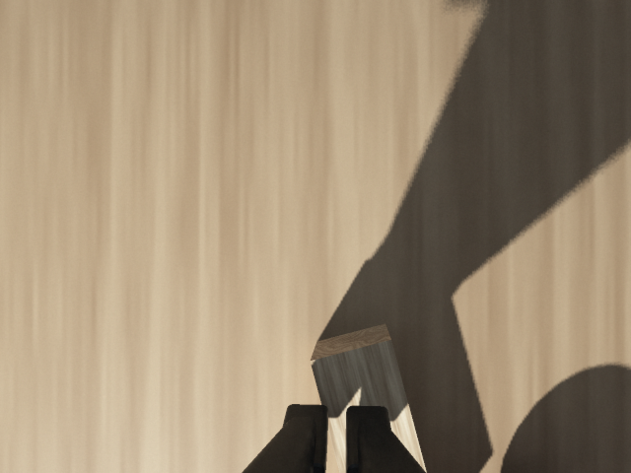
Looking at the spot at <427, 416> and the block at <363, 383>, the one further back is the spot at <427, 416>.
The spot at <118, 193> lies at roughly 16.4 cm from the camera.
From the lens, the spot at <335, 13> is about 15.8 cm away.
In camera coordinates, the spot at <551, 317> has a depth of 15.3 cm.
